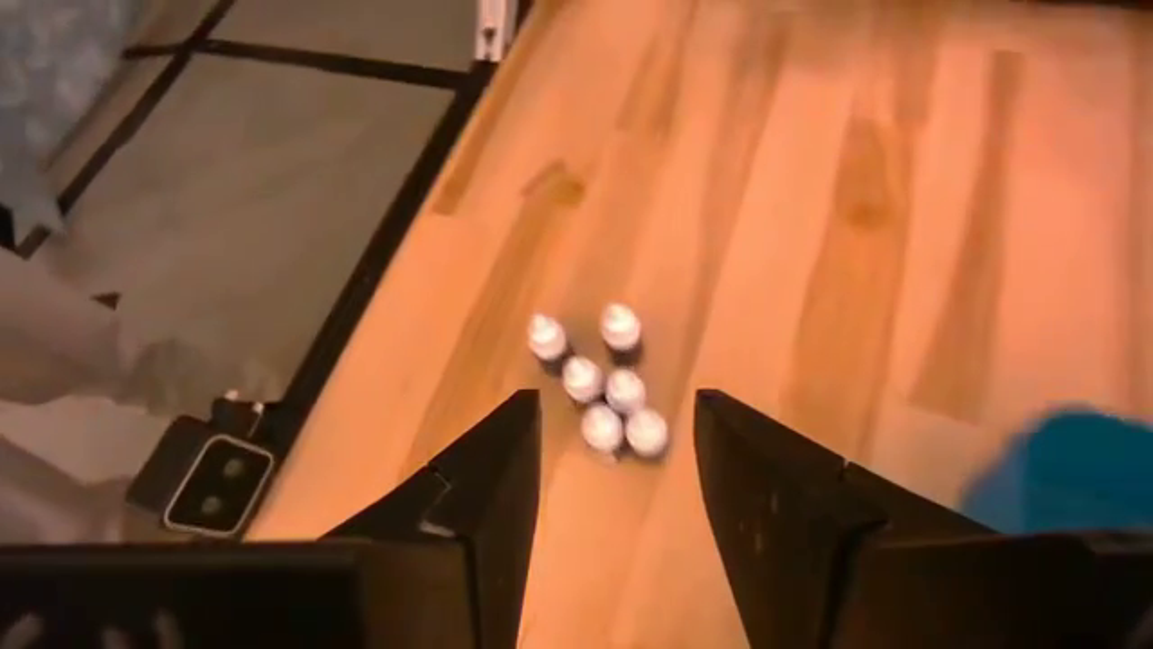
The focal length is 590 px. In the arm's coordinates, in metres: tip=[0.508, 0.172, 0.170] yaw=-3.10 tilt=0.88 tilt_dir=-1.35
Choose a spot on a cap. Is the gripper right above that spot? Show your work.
Cap: pixel (602, 429)
Going straight down, the gripper lands at: (680, 549)
Offset right in the image ~ -0.027 m
Offset up in the image ~ 0.042 m
Image right, in the arm's axes = (cos(yaw), sin(yaw)) = (cos(-3.10), sin(-3.10)) = (-0.999, -0.042)
Image up, in the arm's axes = (-sin(yaw), cos(yaw)) = (0.042, -0.999)
Move = offset right * image right + offset up * image up = -0.027 * (-0.999, -0.042) + 0.042 * (0.042, -0.999) = (0.029, -0.041) m
Target = tip + move = (0.508, 0.172) + (0.029, -0.041) = (0.537, 0.131) m
Distance to move = sqrt(0.029**2 + (-0.041)**2) = 0.050 m
Lined up (within 0.02 m)? 0.050 >= 0.02, so no
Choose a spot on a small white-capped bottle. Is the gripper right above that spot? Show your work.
Small white-capped bottle: pixel (618, 318)
Going straight down, the gripper lands at: (680, 549)
Offset right in the image ~ -0.018 m
Offset up in the image ~ 0.092 m
Image right, in the arm's axes = (cos(yaw), sin(yaw)) = (cos(-3.10), sin(-3.10)) = (-0.999, -0.042)
Image up, in the arm's axes = (-sin(yaw), cos(yaw)) = (0.042, -0.999)
Move = offset right * image right + offset up * image up = -0.018 * (-0.999, -0.042) + 0.092 * (0.042, -0.999) = (0.022, -0.091) m
Target = tip + move = (0.508, 0.172) + (0.022, -0.091) = (0.530, 0.081) m
Distance to move = sqrt(0.022**2 + (-0.091)**2) = 0.094 m
Lined up (within 0.02 m)? 0.094 >= 0.02, so no
